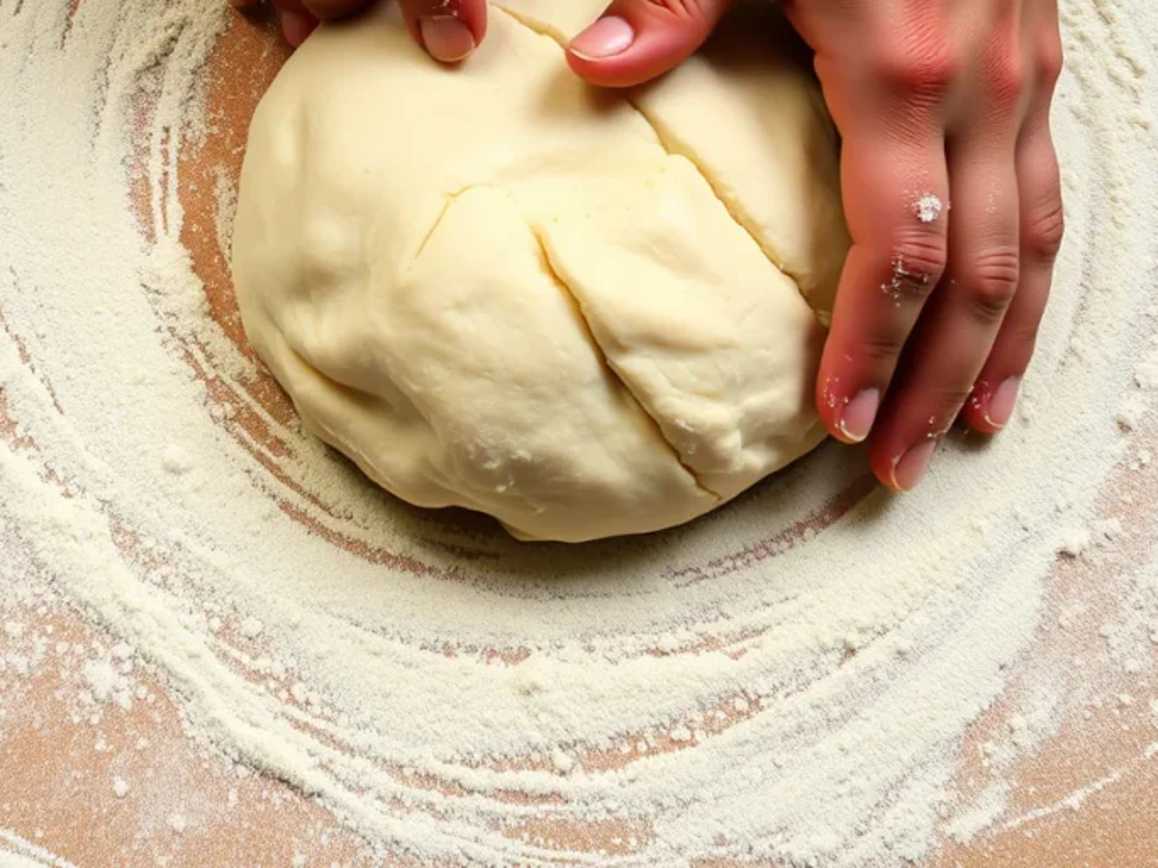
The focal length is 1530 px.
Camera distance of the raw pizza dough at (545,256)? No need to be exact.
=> It's 36 cm away.
